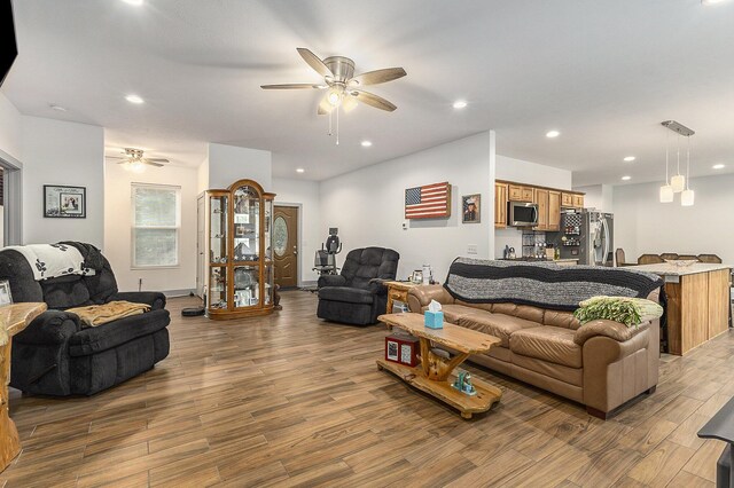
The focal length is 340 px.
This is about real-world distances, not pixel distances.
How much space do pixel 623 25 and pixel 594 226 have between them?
4992 mm

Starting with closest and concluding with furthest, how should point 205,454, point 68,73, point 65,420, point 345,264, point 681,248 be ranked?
point 205,454 < point 65,420 < point 68,73 < point 345,264 < point 681,248

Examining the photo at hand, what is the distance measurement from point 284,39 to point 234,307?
4.06 m

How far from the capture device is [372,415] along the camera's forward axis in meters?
2.49

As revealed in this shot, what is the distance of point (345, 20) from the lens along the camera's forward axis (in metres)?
2.36

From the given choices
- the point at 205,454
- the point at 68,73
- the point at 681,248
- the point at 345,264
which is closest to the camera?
the point at 205,454

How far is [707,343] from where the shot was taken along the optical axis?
4230 millimetres

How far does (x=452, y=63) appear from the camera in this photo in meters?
2.93

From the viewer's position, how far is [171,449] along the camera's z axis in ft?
6.81

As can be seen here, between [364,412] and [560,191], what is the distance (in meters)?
5.95

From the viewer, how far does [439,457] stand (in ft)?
6.59

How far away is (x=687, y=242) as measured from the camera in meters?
8.10

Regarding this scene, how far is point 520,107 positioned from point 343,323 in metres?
3.68

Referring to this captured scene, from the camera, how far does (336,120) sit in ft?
14.4

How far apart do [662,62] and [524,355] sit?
2.71m

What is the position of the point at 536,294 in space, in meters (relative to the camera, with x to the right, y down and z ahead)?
(1.74, 0.53, 3.55)

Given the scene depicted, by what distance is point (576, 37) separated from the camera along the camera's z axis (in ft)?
8.30

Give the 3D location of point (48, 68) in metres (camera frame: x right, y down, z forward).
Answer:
(-2.82, -1.56, 3.05)

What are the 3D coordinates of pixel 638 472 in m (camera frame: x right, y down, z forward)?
(1.48, 1.25, 1.88)

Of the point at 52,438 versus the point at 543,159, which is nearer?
the point at 52,438

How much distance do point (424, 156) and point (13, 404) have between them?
5513 mm

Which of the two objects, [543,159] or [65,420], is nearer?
[65,420]

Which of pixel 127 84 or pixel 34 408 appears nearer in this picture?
pixel 34 408
